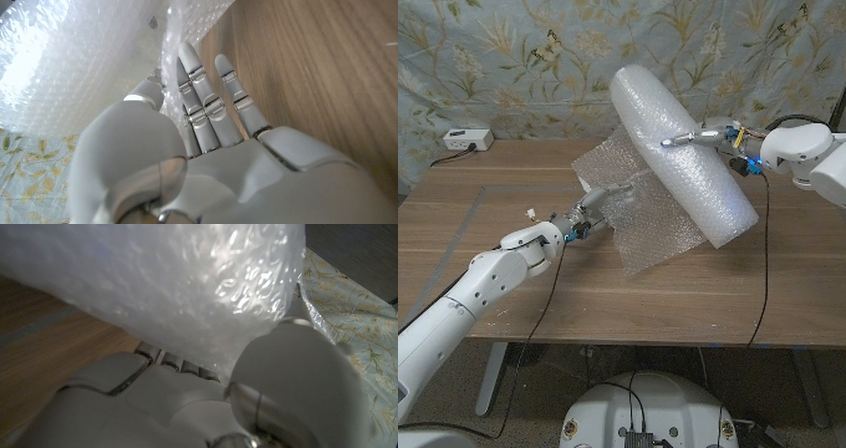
Q1. The surface at (339, 318) is how far from the surface at (363, 254)?
A1. ~52.8 inches.

Q2. Between the surface at (84, 348) and the surface at (363, 254), which is at greater depth?
A2. The surface at (363, 254).

Q3. Find out if the surface at (311, 299) is farther than 39 inches from the camera
(Y/N)
A3. N.

Q4. Camera-to-surface at (327, 253) range?
A4. ~54.1 inches.

Q5. distance the surface at (327, 253) and the surface at (357, 363)
A5. ~54.9 inches.

Q6. what depth is the surface at (339, 318) at
A6. ~22.9 inches.

Q7. What distance is the surface at (65, 325) from the camera at?
A7. ~11.0 inches.

Q8. What's the camera depth reading for the surface at (357, 363)?
A8. ~20.5 inches.

